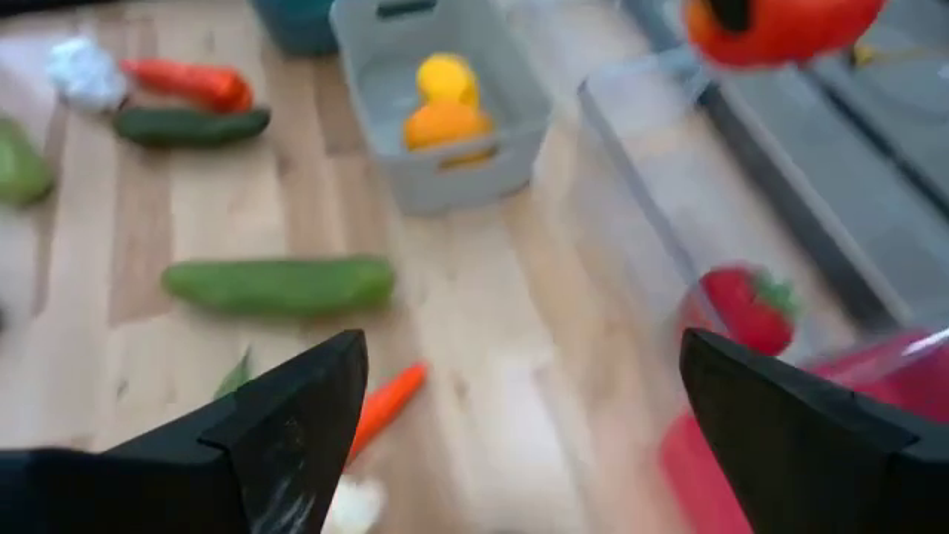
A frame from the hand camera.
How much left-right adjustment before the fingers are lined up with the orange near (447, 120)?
37 mm to the left
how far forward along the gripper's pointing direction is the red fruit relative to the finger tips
About 177 mm
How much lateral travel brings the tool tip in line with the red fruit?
156 mm to the right
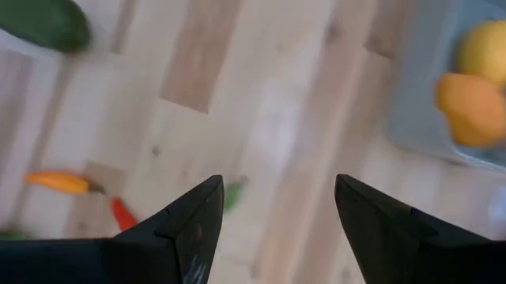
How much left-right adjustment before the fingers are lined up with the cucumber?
166 mm to the left
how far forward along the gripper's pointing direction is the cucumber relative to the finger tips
About 112 mm
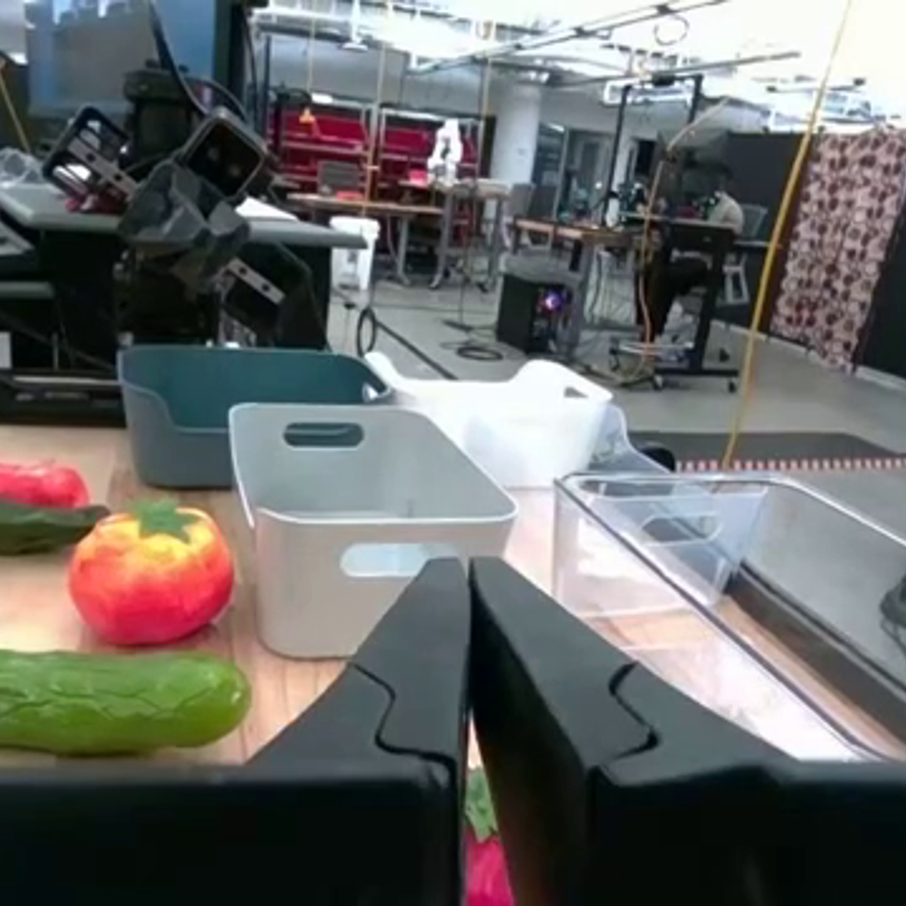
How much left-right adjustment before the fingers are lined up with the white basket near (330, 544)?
37 mm to the left
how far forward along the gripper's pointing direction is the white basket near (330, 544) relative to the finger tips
About 256 mm
